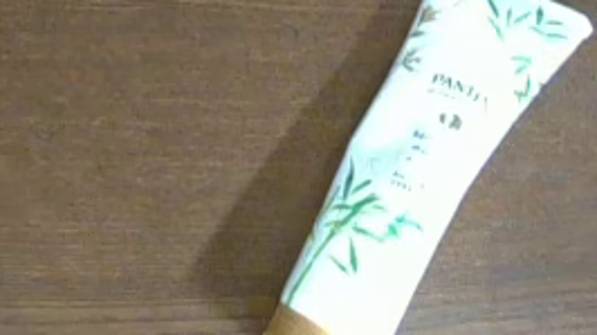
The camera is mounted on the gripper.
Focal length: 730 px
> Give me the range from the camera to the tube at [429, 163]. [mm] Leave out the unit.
341
